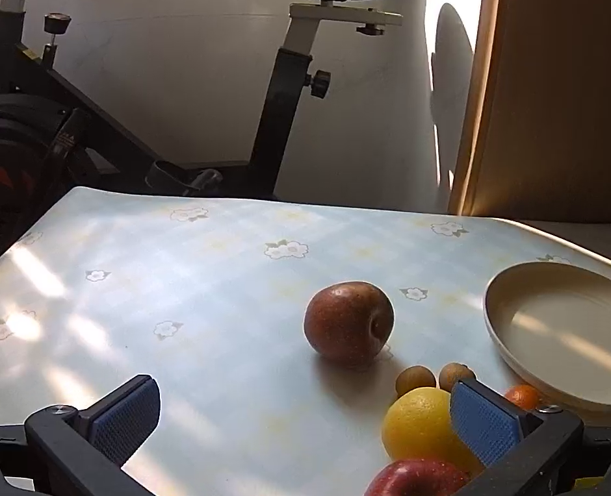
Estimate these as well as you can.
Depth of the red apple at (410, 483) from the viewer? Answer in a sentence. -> It's roughly 20.8 cm from the lens.
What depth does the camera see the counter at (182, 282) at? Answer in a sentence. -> It's about 43.5 cm away.
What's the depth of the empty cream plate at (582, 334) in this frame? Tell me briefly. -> Approximately 38.1 cm.
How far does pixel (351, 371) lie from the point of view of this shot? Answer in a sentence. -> It's roughly 34.9 cm from the lens.
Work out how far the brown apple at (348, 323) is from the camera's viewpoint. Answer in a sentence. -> I'd say 32.6 cm.
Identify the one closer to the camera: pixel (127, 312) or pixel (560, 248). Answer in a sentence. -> Pixel (127, 312) is in front.
